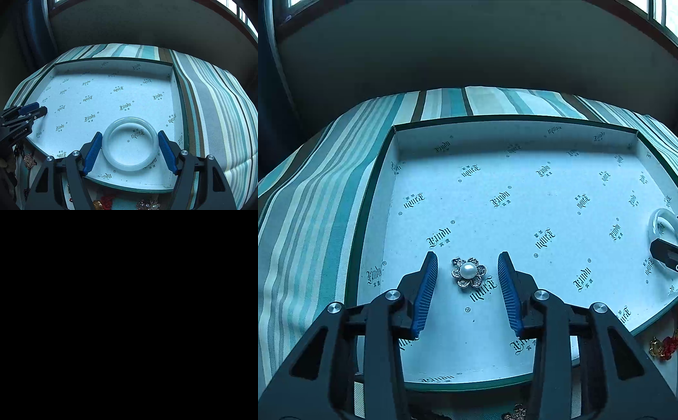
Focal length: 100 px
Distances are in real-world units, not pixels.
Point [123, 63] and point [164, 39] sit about 50.5 centimetres from each other.
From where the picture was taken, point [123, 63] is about 19.7 centimetres away.
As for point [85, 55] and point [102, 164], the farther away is point [85, 55].
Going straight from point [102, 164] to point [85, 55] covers 39.4 centimetres.
